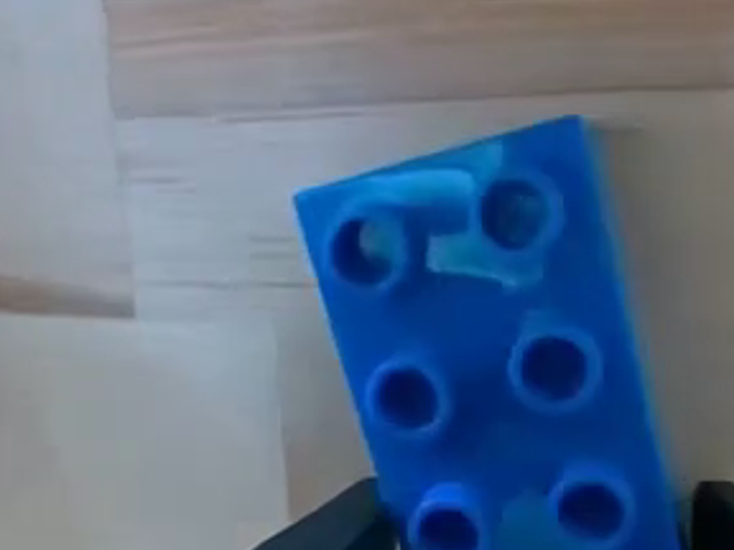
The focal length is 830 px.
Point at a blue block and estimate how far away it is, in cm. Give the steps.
Position in the image: (462, 250)
Opposite edges: (372, 457), (642, 392)
Apparent span = √((642 − 372)² + (457 − 392)²) = 278 px
Actual span ≈ 3.0 cm
Depth = focal length × actual span ÷ apparent span = 830 × 3.0 ÷ 278 = 9.0 cm
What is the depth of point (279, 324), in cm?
11.1
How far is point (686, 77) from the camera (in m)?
0.092
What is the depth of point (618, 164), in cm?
9.6
